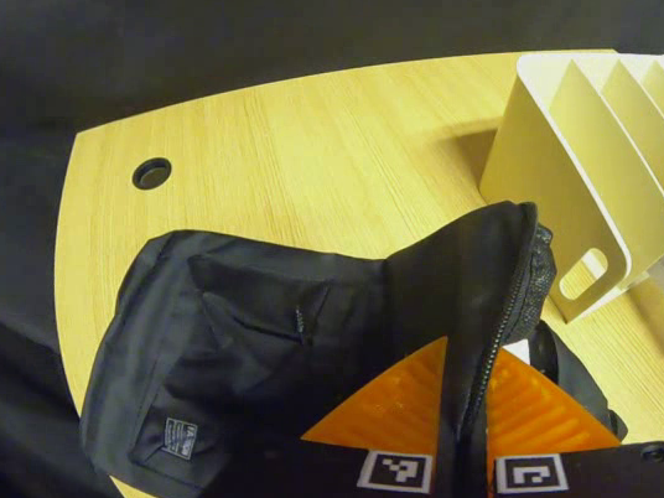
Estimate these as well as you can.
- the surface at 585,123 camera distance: 329 mm.
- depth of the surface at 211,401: 298 mm.
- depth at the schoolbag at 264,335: 333 mm.
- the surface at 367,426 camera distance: 93 mm.
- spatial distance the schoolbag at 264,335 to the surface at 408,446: 263 mm.
